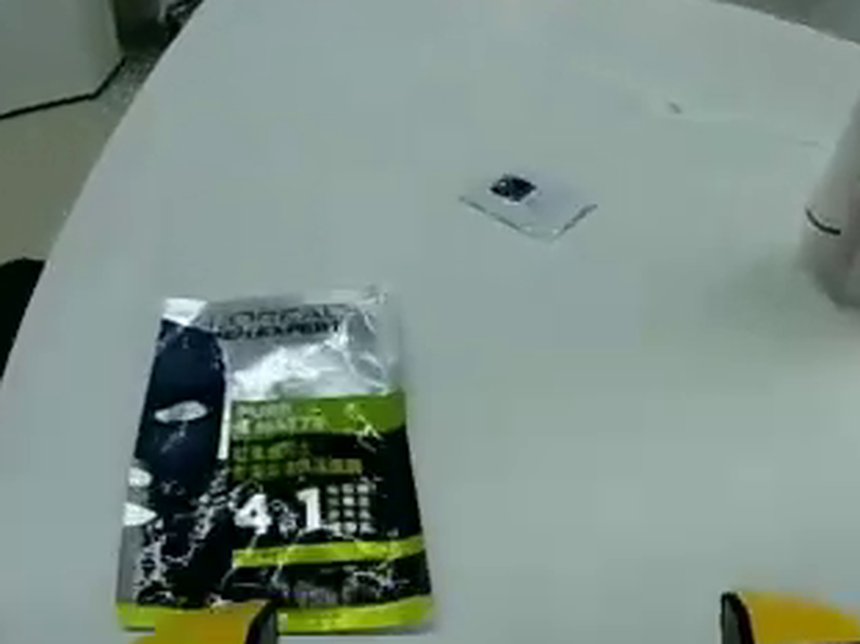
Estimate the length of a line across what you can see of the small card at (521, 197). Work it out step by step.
Real size ≈ 6.2 cm
Edges: (487, 181), (575, 222)
Apparent size = √((575 - 487)² + (222 - 181)²) = 97 px
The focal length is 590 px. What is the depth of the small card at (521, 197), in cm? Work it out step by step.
Depth = focal length · real size / apparent size = 590 · 6.2 / 97 = 37.7 cm
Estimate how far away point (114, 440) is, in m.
0.207
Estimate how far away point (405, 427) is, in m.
0.229
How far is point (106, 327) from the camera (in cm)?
24.6
